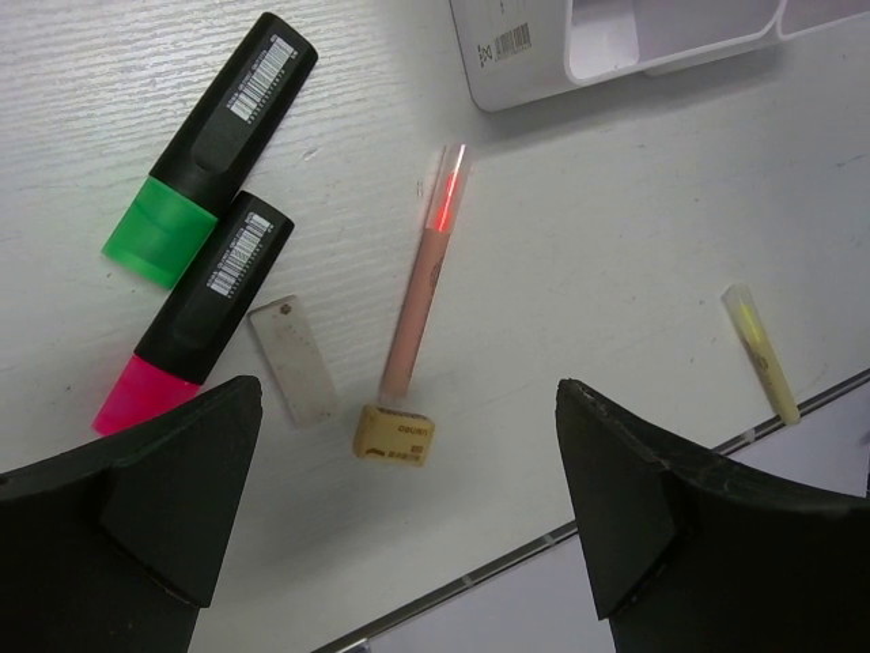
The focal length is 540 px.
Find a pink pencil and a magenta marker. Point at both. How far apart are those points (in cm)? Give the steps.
Pink pencil: at (454, 163), depth: about 22.9 cm
Magenta marker: at (173, 359), depth: about 19.4 cm
Difference across the image: about 13.3 cm
Depth difference = 22.9 - 19.4 = 3.5 cm
Straight-line distance = sqrt(difference across the image^2 + depth difference^2) = sqrt(13.3^2 + 3.5^2) = 13.8 cm
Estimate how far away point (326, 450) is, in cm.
24.2
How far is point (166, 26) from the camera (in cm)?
18.5
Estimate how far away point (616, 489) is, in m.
0.102
